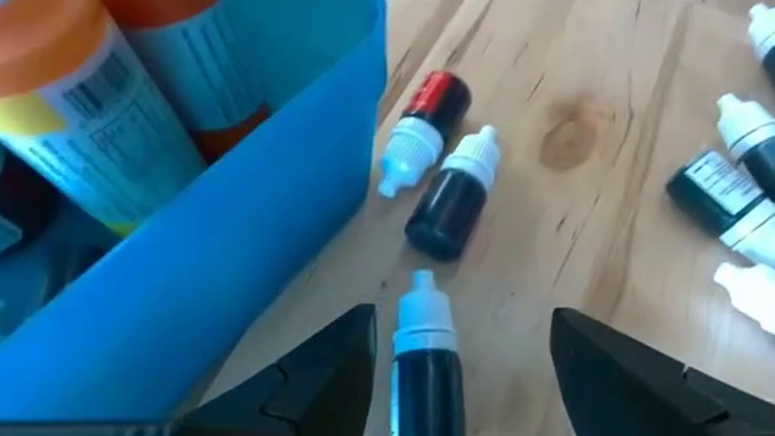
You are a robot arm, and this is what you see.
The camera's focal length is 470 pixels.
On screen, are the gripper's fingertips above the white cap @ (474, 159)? No.
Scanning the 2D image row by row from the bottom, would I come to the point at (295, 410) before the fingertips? Yes.
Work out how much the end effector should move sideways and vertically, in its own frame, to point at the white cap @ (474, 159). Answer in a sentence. It's 3 mm to the right and 32 mm up in the gripper's frame.
